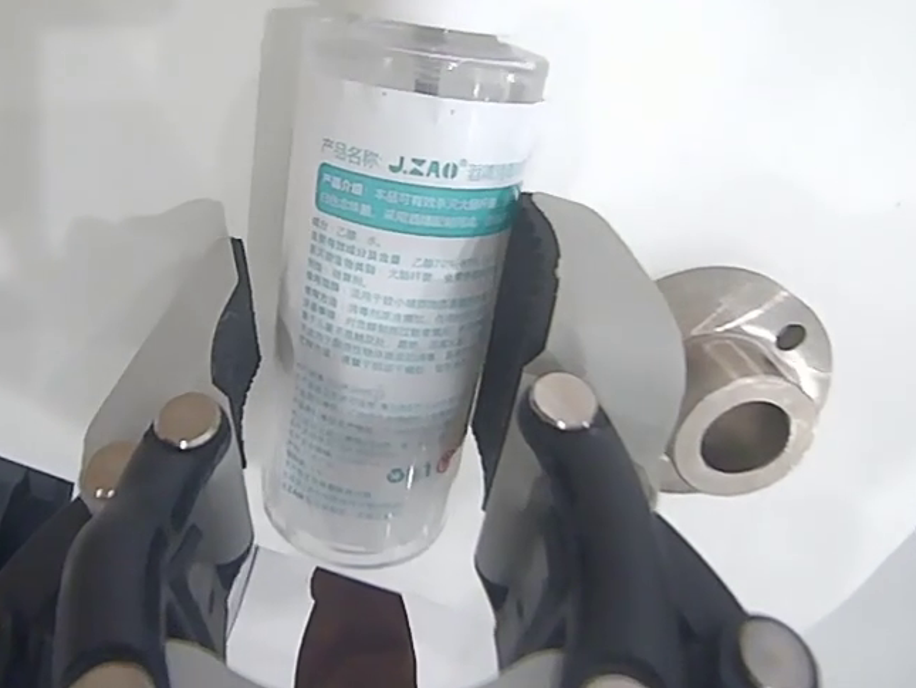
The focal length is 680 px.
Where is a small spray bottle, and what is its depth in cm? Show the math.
Pixel: (415, 107)
Edge pixels: (300, 100), (532, 139)
Size in pixels = √((532 − 300)² + (139 − 100)²) = 235 px
True size ≈ 3.7 cm
Distance from the camera = focal length × true size ÷ size in pixels = 680 × 3.7 ÷ 235 = 10.7 cm
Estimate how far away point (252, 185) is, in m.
0.140
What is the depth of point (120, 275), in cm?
14.8
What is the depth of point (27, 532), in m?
0.609
